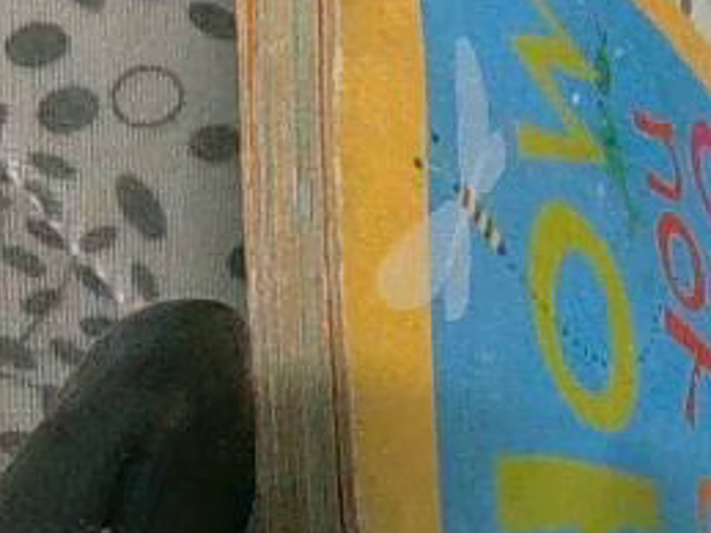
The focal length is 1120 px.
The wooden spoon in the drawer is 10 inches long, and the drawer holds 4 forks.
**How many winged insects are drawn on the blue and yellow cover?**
There is one winged insect drawn on it.

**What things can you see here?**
There is a thick, colorful book, a pale surface with a dark leaf and oval pattern, and a dark rounded gripper tip.

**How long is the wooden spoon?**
10 inches

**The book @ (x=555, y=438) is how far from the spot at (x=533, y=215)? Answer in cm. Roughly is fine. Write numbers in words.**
Three centimetres.

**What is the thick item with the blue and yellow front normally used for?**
It is a book, so it is normally used for reading.

